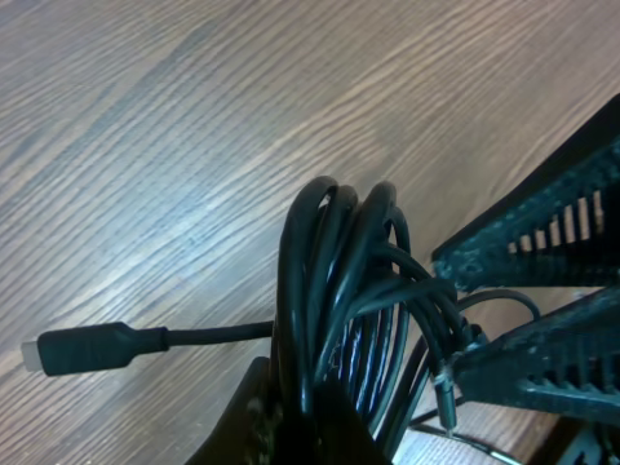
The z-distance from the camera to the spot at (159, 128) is 34.2 centimeters.
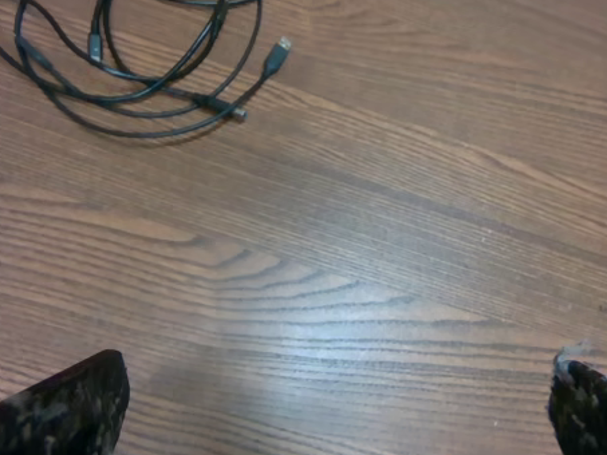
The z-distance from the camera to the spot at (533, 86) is 44.7 centimeters.
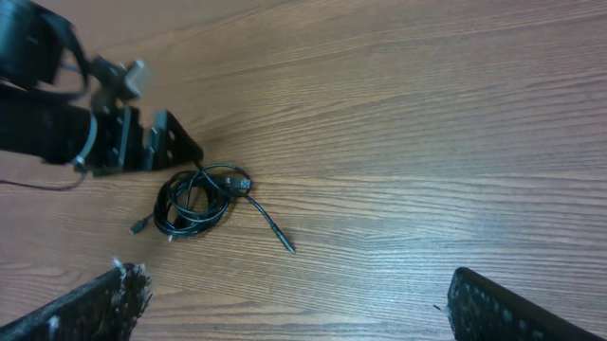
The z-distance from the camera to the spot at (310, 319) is 34.2 centimeters.
